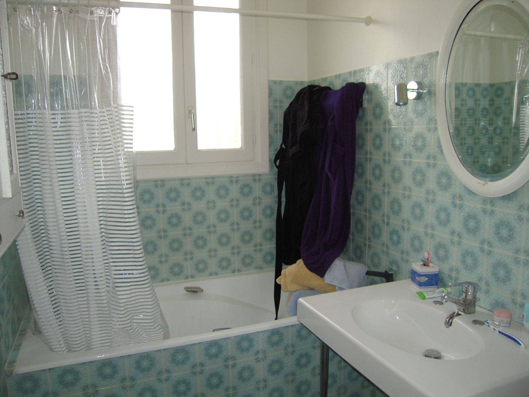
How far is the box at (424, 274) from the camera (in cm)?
182.3
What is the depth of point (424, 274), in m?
1.783
